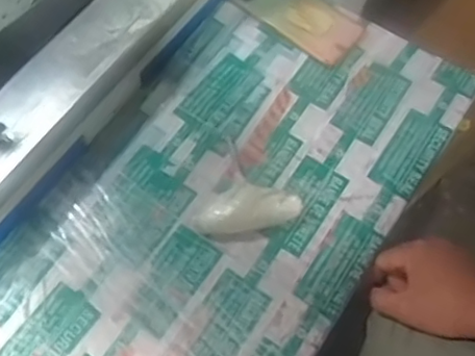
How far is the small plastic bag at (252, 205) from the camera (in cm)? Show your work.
Edge pixels: (189, 223), (301, 198)
Physical size ≈ 11.8 cm
Size in pixels = √((301 − 189)² + (223 − 198)²) = 115 px
Focal length ≈ 660 px
Distance = focal length × physical size ÷ size in pixels = 660 × 11.8 ÷ 115 = 67.7 cm
